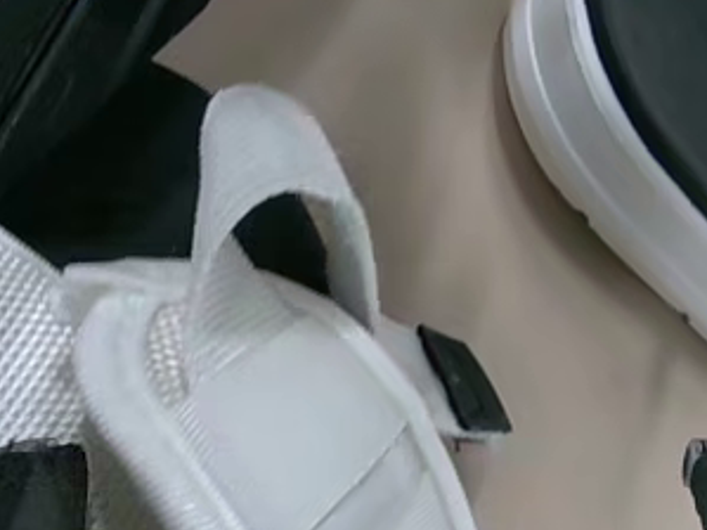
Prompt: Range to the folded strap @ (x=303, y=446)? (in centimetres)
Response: approximately 10.5 cm

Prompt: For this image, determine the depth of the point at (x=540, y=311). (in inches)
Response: approximately 8.5 in

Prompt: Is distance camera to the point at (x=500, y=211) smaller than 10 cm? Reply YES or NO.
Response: NO

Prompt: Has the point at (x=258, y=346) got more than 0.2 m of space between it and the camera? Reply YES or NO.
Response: NO

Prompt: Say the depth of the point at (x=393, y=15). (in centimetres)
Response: approximately 20.4 cm

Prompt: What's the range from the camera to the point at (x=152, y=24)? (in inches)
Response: approximately 4.6 in

